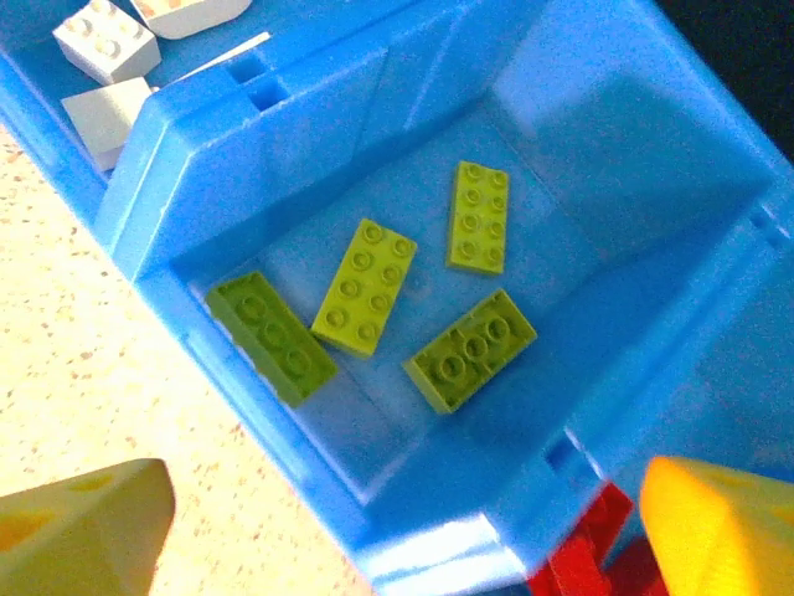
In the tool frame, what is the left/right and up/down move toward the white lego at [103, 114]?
Move 14.2 centimeters to the left and 5.1 centimeters up to align with the white lego at [103, 114].
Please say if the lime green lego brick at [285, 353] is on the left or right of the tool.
Left for the lime green lego brick at [285, 353].
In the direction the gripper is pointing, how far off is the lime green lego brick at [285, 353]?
12.1 centimeters.
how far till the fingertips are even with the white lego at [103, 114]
Close to 17.4 centimeters.
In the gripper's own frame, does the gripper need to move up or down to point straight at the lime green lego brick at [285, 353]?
For pointing at the lime green lego brick at [285, 353], the required vertical shift in the end effector's frame is down.
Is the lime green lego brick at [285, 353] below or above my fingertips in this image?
In the image, the lime green lego brick at [285, 353] is above the fingertips.
